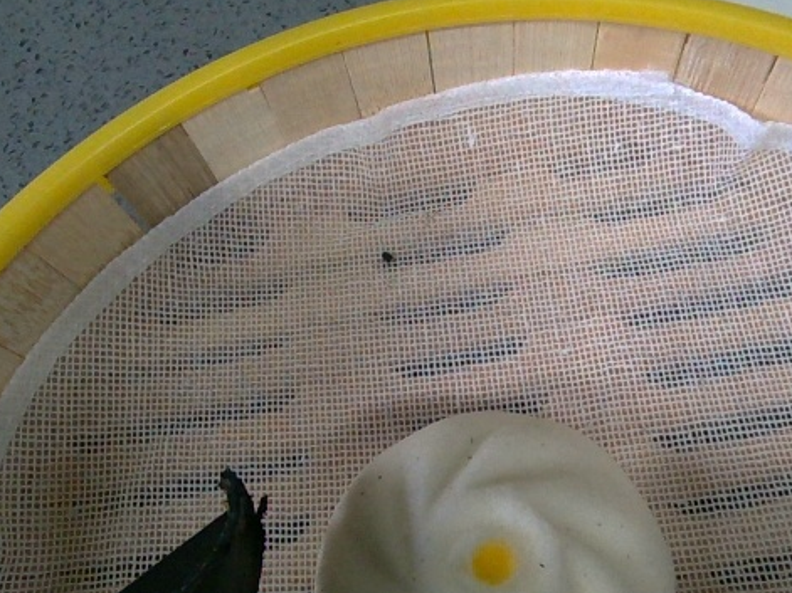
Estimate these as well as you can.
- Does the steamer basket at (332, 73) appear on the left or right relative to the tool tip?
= left
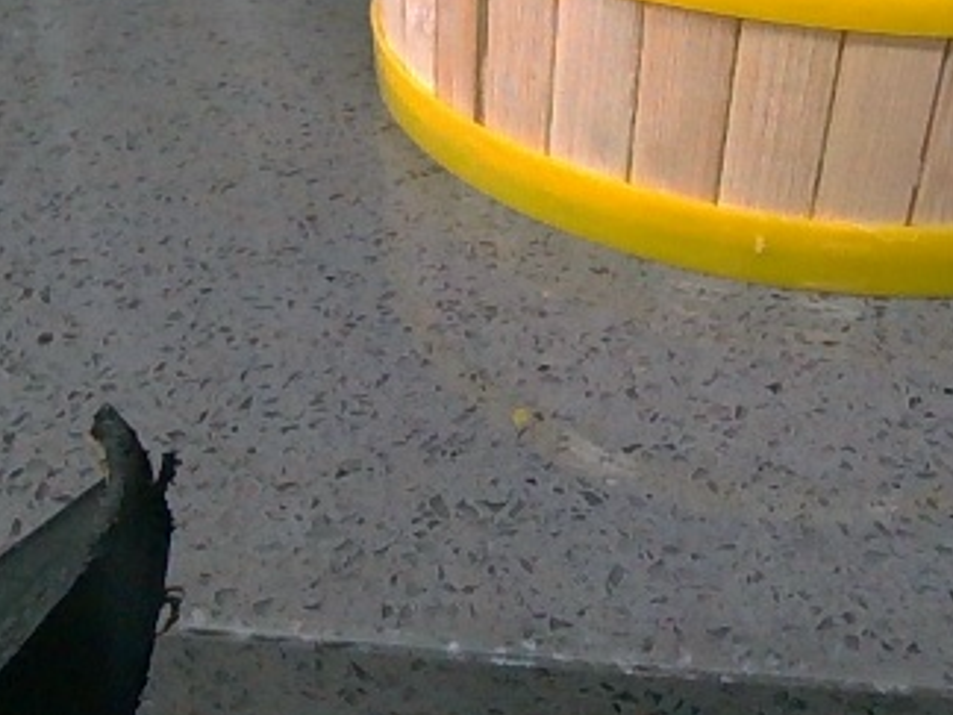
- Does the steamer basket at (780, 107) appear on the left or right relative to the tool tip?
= right
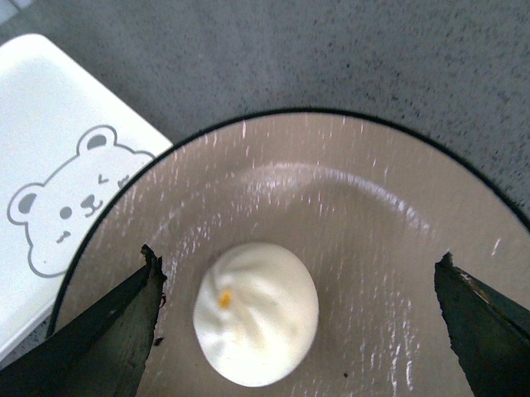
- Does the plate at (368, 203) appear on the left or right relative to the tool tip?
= right
